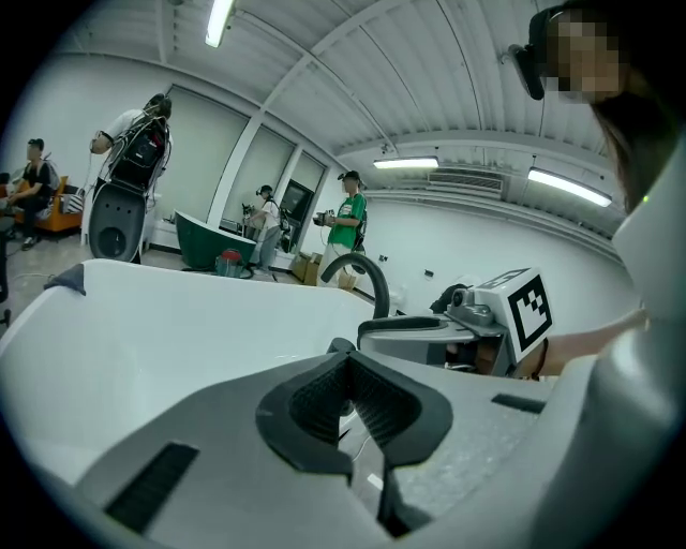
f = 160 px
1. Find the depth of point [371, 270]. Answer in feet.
Roughly 0.9 ft from the viewpoint.
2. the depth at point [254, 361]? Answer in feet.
About 2.7 ft.
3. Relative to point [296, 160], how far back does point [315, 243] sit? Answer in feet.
By about 3.1 ft.
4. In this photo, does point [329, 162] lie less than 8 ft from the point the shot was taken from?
no
